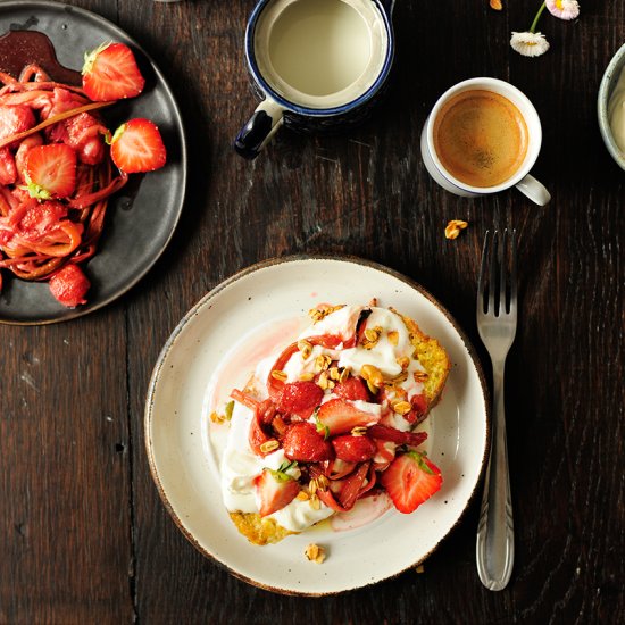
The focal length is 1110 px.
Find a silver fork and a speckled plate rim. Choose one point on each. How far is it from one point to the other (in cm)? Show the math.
Silver fork: at (499, 349), depth ~ 63.5 cm
Speckled plate rim: at (202, 309), depth ~ 61.7 cm
Offset in the image plane ~ 16.9 cm
Depth offset = 63.5 - 61.7 = 1.8 cm
Total distance = sqrt(offset in the image plane**2 + depth offset**2) = sqrt(16.9**2 + 1.8**2) = 17.0 cm
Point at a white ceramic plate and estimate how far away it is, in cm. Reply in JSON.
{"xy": [197, 461], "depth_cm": 63.1}
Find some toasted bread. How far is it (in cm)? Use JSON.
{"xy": [432, 394], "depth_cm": 60.5}
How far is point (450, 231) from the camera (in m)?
0.643
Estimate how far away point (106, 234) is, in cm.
63.5
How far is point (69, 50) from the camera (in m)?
0.634
